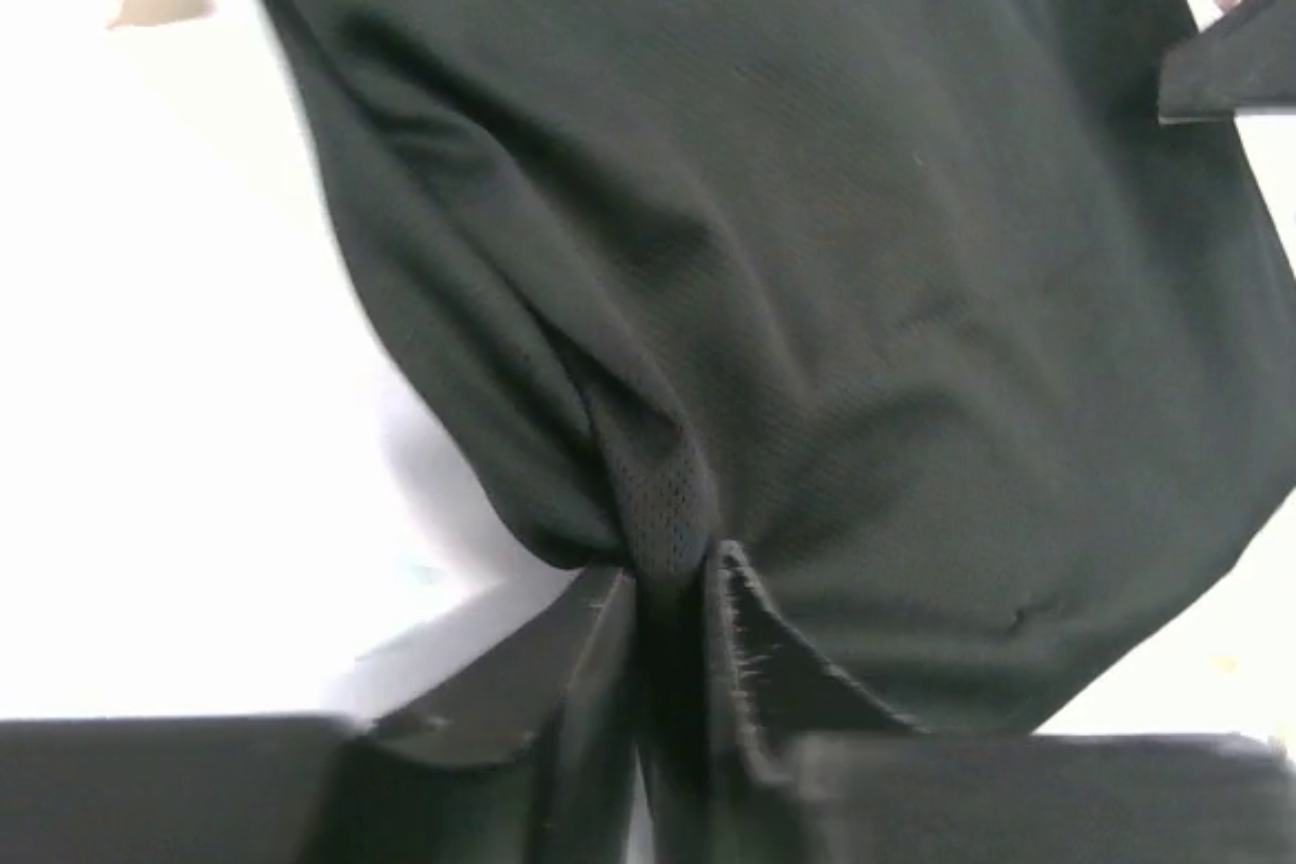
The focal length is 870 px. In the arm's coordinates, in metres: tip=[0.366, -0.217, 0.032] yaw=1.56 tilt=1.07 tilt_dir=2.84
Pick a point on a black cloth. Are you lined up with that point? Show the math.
Black cloth: pixel (776, 224)
Going straight down, the gripper lands at: (630, 556)
Offset right in the image ~ 0.028 m
Offset up in the image ~ 0.069 m
Image right, in the arm's axes = (cos(yaw), sin(yaw)) = (cos(1.56), sin(1.56)) = (0.011, 1.000)
Image up, in the arm's axes = (-sin(yaw), cos(yaw)) = (-1.000, 0.011)
Move = offset right * image right + offset up * image up = 0.028 * (0.011, 1.000) + 0.069 * (-1.000, 0.011) = (-0.069, 0.029) m
New position = tip + move = (0.366, -0.217) + (-0.069, 0.029) = (0.297, -0.188) m
Length of the move = sqrt((-0.069)**2 + 0.029**2) = 0.075 m
Lined up (within 0.02 m)? 0.075 >= 0.02, so no
